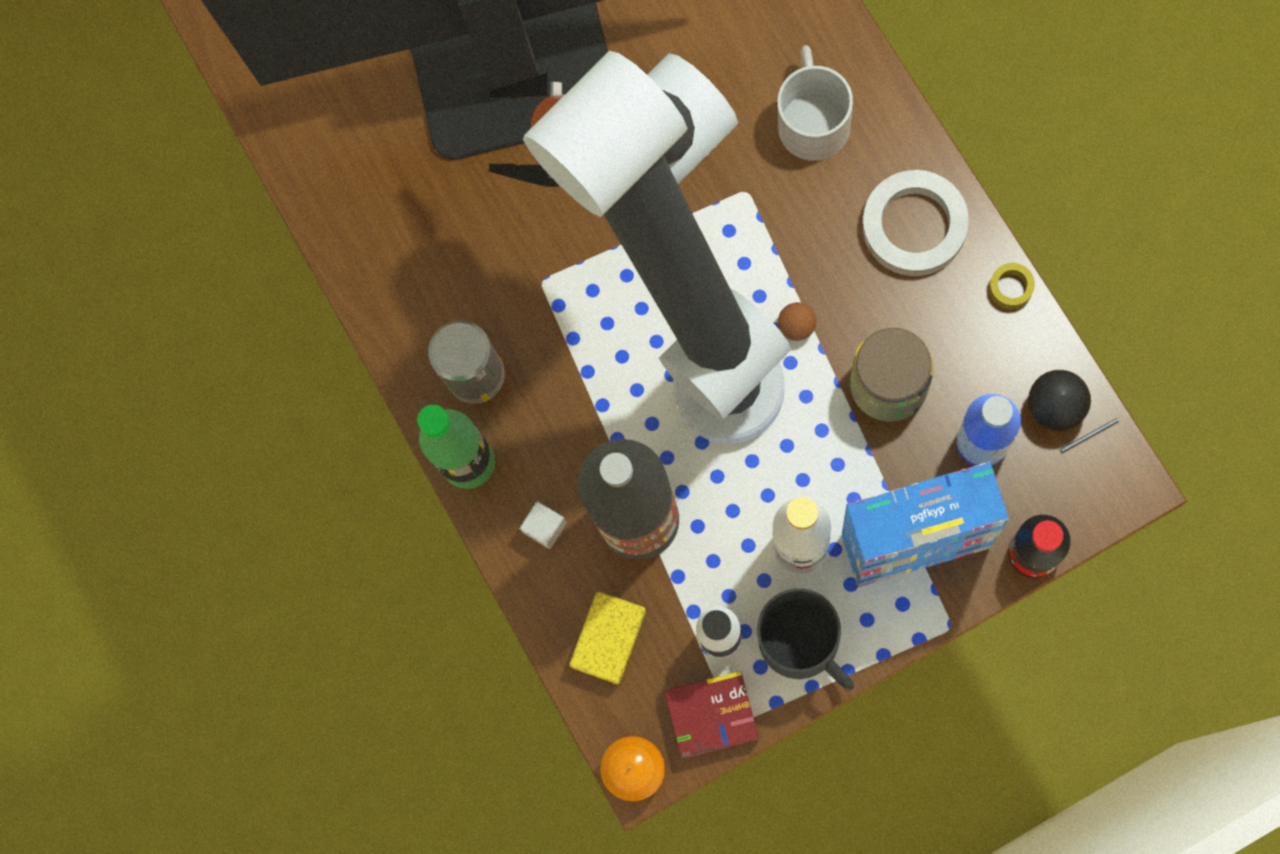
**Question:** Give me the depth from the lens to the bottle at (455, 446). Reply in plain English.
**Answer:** Estimated at 2.10 metres.

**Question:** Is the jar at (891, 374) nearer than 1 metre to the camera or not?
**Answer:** nope

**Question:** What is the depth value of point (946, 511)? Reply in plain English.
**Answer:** About 2.02 metres.

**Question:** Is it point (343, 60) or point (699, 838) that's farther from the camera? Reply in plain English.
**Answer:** I'd go with point (699, 838).

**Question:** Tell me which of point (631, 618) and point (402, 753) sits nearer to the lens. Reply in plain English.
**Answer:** Point (631, 618).

